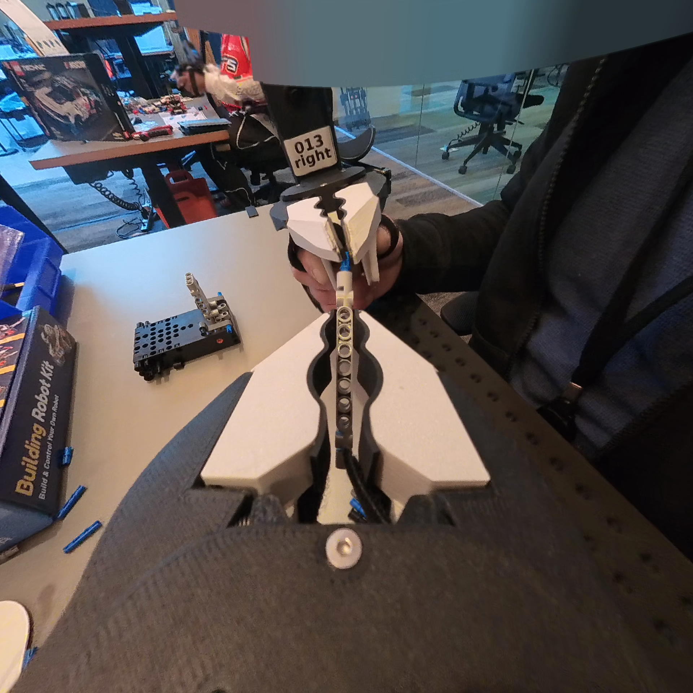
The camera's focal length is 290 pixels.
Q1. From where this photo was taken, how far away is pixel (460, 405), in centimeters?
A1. The camera is 8.2 cm from pixel (460, 405).

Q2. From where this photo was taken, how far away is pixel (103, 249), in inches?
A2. Approximately 20.1 in.

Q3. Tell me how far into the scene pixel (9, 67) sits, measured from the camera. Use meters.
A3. Around 1.130 m.

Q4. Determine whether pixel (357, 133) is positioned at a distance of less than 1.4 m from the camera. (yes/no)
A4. no

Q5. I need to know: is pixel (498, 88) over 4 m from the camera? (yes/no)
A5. no

